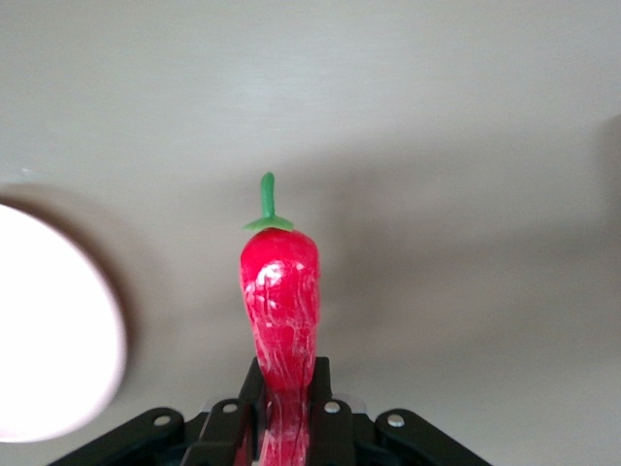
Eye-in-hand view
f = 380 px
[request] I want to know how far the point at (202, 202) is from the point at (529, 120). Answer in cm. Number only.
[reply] 23.1
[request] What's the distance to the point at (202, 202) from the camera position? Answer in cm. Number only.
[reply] 27.0
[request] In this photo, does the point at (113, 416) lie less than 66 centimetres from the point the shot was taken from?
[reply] yes
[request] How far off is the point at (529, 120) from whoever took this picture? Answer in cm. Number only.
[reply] 24.9
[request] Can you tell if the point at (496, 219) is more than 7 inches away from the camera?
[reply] yes
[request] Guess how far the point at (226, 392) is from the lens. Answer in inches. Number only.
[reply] 12.5
